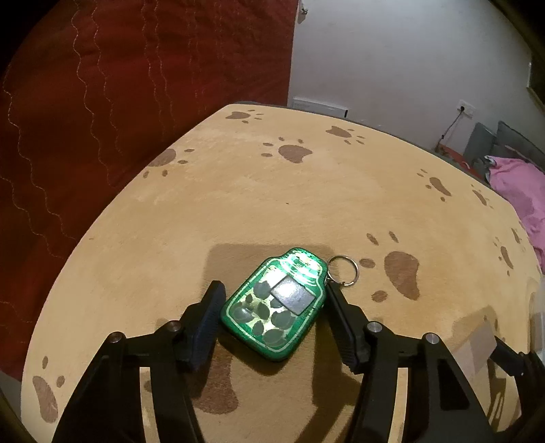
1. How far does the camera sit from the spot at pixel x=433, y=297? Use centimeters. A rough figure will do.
About 13cm.
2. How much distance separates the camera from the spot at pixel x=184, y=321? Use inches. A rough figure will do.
About 3in.
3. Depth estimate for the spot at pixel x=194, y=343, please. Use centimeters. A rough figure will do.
About 7cm.
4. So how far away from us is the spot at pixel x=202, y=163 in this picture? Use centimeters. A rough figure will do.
About 21cm.
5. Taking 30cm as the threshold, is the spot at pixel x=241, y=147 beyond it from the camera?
No.
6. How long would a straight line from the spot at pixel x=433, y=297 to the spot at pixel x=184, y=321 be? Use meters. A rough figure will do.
About 0.18m.
